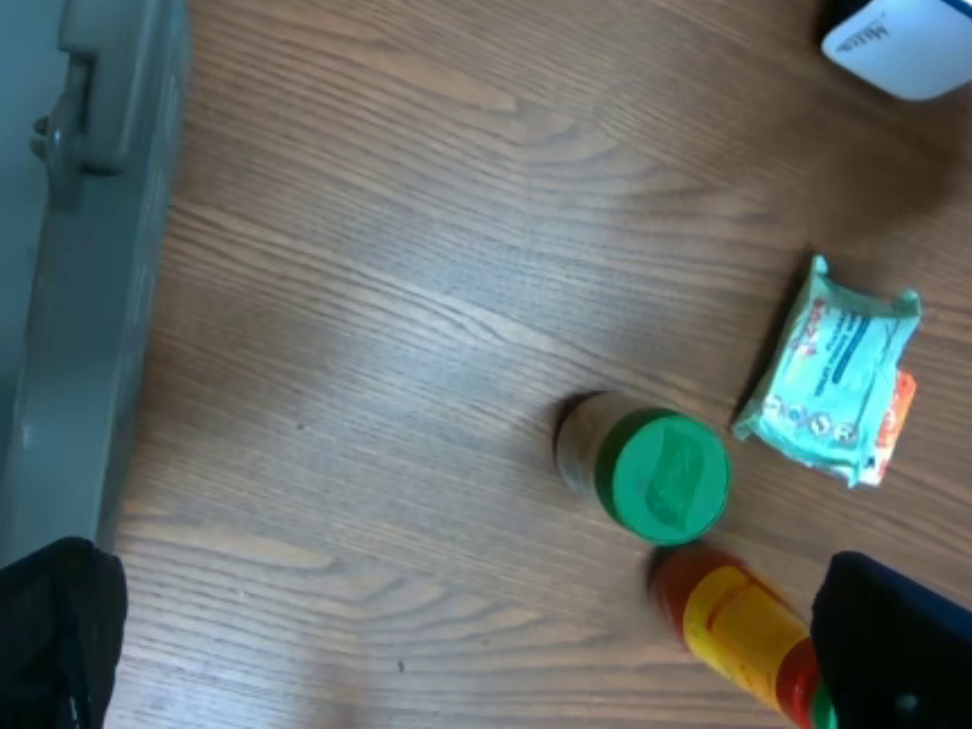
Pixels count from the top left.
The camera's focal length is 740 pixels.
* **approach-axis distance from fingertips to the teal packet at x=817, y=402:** 0.307 m.
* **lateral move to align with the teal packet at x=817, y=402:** Right: 0.215 m.
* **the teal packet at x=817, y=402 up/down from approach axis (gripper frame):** Down: 0.165 m.
